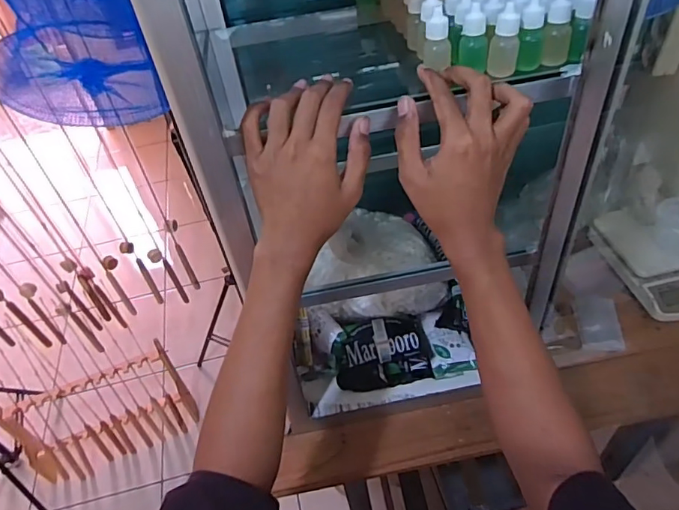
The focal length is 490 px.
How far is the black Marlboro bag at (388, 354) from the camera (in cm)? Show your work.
Edges: (330, 353), (432, 353)
Physical span ≈ 14.2 cm
Span in pixels = 432 − 330 = 102 px
Distance from the camera = focal length × physical span / span in pixels = 490 × 14.2 / 102 = 68.2 cm
